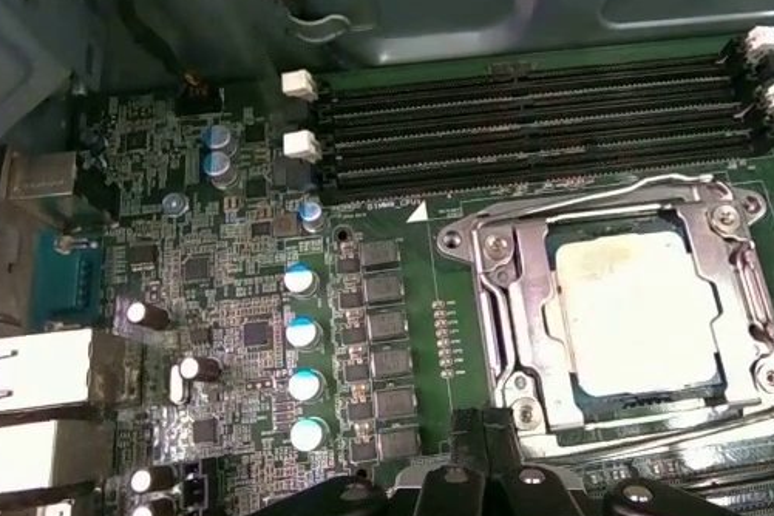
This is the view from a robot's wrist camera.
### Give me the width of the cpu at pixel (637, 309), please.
1.7 in.

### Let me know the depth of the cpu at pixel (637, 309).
6.8 in.

